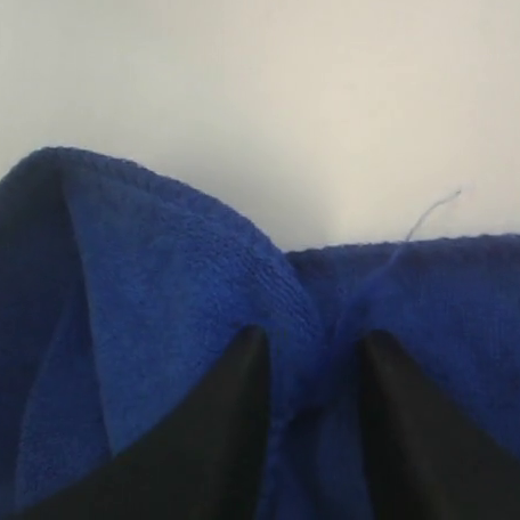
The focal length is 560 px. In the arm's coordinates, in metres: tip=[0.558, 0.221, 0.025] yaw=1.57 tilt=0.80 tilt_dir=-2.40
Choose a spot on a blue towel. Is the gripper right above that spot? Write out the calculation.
Blue towel: at (104, 279)
Spot straight below the gripper: (317, 371)
Offset right in the picture ~ -0.055 m
Offset up in the picture ~ 0.020 m
Picture right, in the arm's axes = (cos(yaw), sin(yaw)) = (cos(1.57), sin(1.57)) = (0.001, 1.000)
Picture up, in the arm's axes = (-sin(yaw), cos(yaw)) = (-1.000, 0.001)
Move = offset right * picture right + offset up * picture up = -0.055 * (0.001, 1.000) + 0.020 * (-1.000, 0.001) = (-0.020, -0.055) m
Target = tip + move = (0.558, 0.221) + (-0.020, -0.055) = (0.538, 0.166) m
Length of the move = sqrt((-0.020)**2 + (-0.055)**2) = 0.059 m
Lined up (within 0.02 m)? 0.059 >= 0.02, so no
